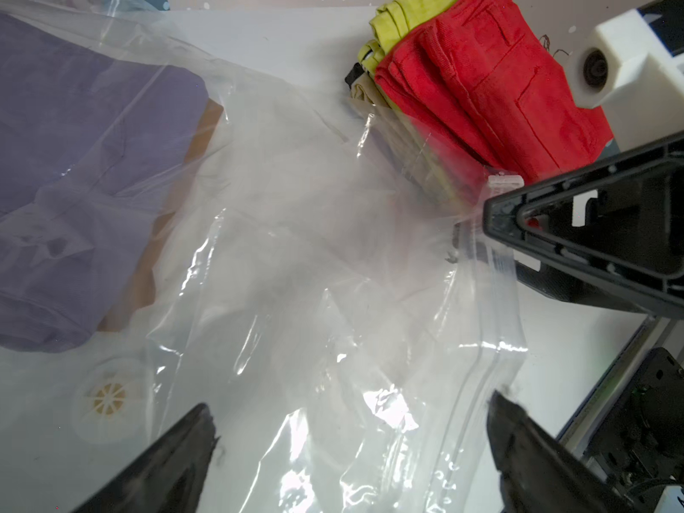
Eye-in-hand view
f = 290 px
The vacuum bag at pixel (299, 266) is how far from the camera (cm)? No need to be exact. About 31 centimetres.
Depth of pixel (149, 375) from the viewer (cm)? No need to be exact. Close to 24 centimetres.
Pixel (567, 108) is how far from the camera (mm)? Around 352 millimetres.
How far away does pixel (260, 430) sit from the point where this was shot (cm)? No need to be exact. The camera is 24 centimetres from pixel (260, 430).
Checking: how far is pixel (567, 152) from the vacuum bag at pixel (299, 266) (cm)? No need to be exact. About 34 centimetres, straight-line.
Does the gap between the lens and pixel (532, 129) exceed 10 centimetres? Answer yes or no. Yes.
